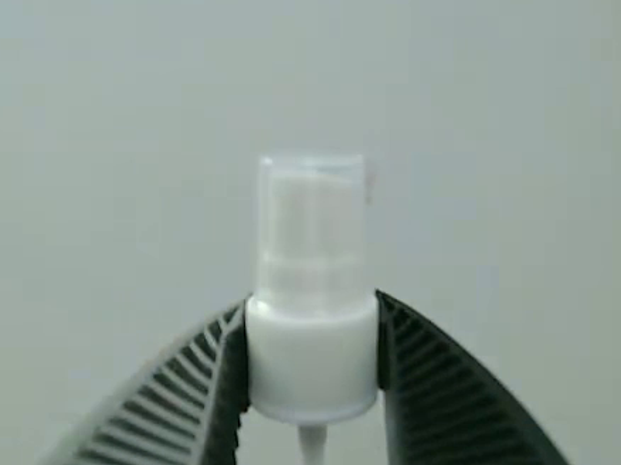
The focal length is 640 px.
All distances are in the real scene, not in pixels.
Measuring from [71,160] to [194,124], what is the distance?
3.21 inches

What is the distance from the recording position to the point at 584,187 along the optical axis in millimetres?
437

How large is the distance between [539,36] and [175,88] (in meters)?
0.247

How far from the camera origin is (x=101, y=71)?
412mm

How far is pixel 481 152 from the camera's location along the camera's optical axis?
1.410 ft

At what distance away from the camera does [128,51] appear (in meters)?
0.411

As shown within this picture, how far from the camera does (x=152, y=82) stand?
41.4 centimetres

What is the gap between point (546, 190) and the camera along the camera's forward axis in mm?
435

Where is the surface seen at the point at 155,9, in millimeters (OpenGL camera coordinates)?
(-100, 143, -410)

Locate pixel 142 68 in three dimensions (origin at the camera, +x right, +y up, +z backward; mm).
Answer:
(-108, 106, -413)

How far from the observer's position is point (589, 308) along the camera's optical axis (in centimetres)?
44.7

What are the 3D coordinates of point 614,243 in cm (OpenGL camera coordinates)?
(21.4, -0.8, -44.3)

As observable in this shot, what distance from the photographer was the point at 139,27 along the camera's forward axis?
0.410 meters

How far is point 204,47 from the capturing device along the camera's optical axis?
413 millimetres
